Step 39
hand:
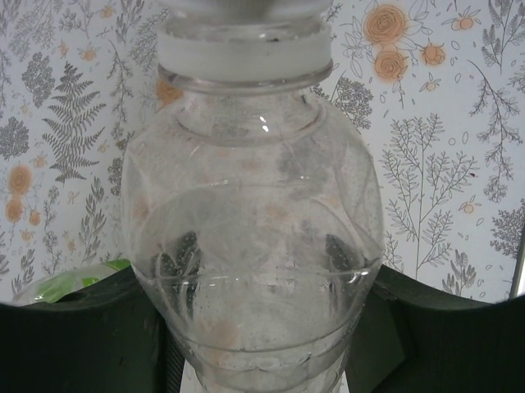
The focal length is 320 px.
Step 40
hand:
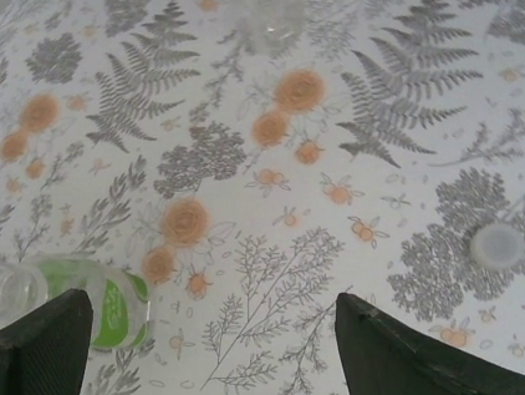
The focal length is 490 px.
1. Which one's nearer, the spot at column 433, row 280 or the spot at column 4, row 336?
The spot at column 4, row 336
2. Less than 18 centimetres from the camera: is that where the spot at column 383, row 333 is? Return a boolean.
True
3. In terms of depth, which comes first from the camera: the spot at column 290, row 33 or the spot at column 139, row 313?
The spot at column 139, row 313
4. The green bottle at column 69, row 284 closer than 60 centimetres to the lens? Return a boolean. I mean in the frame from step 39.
True
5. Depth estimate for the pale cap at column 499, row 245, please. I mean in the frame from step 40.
About 35 centimetres
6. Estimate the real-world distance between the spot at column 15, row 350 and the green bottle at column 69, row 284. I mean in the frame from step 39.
About 25 centimetres
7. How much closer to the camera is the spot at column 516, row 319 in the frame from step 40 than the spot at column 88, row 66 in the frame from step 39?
6 centimetres
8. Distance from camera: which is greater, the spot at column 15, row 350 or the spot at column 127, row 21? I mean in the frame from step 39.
The spot at column 127, row 21
